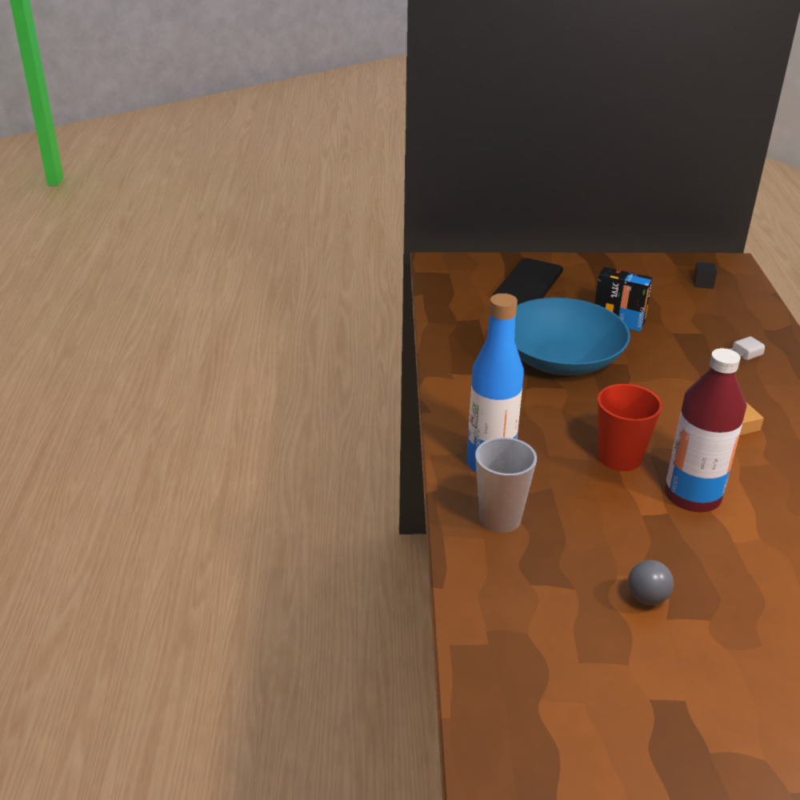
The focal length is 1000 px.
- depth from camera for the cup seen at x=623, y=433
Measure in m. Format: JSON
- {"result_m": 1.19}
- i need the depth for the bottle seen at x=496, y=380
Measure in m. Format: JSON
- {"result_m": 1.14}
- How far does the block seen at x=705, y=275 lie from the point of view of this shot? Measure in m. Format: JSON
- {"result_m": 1.61}
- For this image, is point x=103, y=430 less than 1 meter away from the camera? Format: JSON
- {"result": false}
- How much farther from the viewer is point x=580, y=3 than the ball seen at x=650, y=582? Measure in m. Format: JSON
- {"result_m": 0.52}
